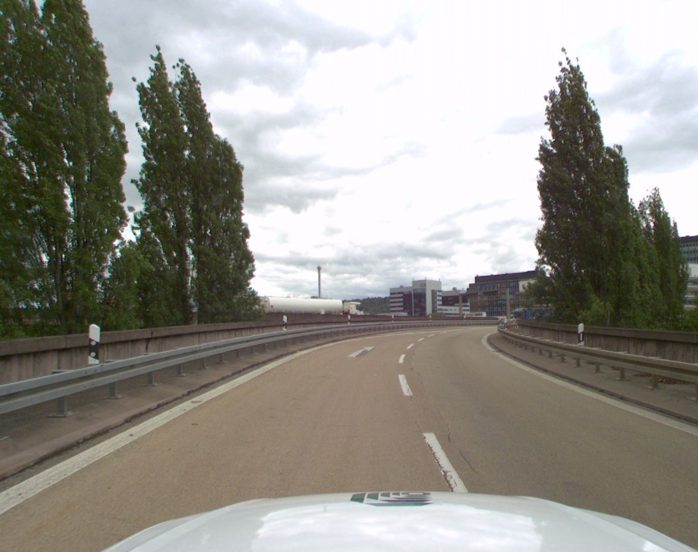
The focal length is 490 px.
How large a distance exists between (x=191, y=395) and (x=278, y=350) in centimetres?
893

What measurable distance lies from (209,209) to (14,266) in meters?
10.9

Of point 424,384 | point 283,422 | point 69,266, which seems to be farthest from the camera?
point 69,266

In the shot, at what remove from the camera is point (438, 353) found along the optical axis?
59.9 feet

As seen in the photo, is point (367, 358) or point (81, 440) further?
point (367, 358)

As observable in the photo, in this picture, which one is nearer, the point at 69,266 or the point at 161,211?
the point at 69,266

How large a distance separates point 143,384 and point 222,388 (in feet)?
4.93

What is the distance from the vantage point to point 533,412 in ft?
24.0

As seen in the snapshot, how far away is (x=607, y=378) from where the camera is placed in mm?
10575

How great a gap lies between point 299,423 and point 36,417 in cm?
353

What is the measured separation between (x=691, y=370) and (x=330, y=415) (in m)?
5.91

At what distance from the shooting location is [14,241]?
23004mm

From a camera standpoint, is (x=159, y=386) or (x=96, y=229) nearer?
(x=159, y=386)

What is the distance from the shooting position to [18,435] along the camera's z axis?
582cm

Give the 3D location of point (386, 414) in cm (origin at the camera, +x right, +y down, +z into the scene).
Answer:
(59, 206, 721)

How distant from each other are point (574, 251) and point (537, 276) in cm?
396

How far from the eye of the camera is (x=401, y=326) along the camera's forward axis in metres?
45.4

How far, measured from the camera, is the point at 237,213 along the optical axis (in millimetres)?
32505

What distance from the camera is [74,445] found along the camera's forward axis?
5530 millimetres

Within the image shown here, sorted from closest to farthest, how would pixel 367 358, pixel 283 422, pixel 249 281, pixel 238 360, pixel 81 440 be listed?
pixel 81 440
pixel 283 422
pixel 238 360
pixel 367 358
pixel 249 281

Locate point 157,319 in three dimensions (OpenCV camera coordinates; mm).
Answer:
(-10682, 2470, 28349)

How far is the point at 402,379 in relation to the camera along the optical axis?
1112cm

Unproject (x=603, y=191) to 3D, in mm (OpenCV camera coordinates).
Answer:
(13755, -4461, 25648)
